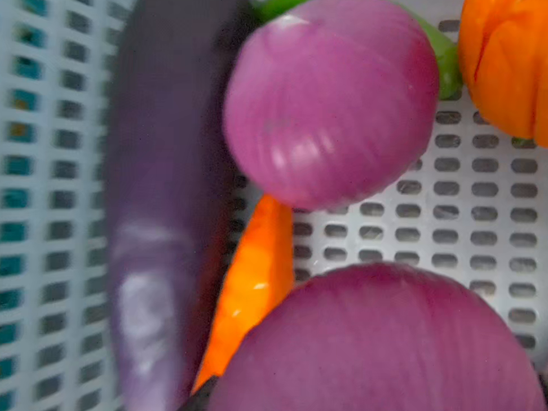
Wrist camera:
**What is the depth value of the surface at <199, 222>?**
Roughly 15.5 cm.

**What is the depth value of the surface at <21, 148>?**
Roughly 15.2 cm.

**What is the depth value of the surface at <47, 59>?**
Roughly 15.5 cm.

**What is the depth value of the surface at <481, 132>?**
Roughly 14.0 cm.

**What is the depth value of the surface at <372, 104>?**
Roughly 10.4 cm.

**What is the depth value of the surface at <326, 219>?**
Roughly 16.8 cm.

